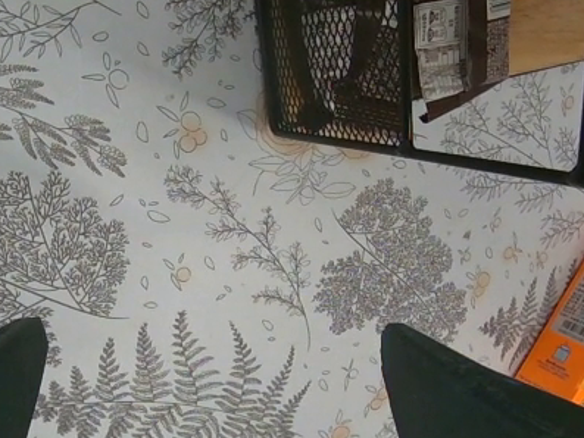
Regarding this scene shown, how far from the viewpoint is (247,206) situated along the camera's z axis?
283 millimetres

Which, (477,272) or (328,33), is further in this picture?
(477,272)

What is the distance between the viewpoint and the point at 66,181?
236 millimetres

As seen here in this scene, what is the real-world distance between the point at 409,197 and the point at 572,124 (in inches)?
4.98

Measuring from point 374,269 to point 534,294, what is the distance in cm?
14.2

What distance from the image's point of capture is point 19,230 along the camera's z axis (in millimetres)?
231

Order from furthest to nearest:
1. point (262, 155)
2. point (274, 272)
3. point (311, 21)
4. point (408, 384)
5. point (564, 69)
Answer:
point (564, 69), point (274, 272), point (262, 155), point (311, 21), point (408, 384)

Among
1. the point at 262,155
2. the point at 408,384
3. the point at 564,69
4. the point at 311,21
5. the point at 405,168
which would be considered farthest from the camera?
the point at 564,69

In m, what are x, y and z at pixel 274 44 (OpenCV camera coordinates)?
(-0.008, -0.075, 0.255)

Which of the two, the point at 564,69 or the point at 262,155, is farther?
the point at 564,69

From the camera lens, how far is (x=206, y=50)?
0.834 ft

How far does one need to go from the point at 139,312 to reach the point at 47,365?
4.8 centimetres

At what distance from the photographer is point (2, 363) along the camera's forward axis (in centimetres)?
11.3

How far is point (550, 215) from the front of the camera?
39.6 centimetres

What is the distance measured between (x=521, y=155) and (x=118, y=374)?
0.27 m

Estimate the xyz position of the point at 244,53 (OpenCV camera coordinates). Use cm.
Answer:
(-2.2, -7.4, 26.4)

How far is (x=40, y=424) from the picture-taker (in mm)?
254

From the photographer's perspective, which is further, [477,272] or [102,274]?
[477,272]

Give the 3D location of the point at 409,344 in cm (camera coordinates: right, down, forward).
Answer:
(2.6, 2.8, 13.2)

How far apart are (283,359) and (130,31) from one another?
0.18 m

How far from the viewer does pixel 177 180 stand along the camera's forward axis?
0.857 feet

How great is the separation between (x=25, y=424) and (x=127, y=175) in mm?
140

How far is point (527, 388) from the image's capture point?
102 mm
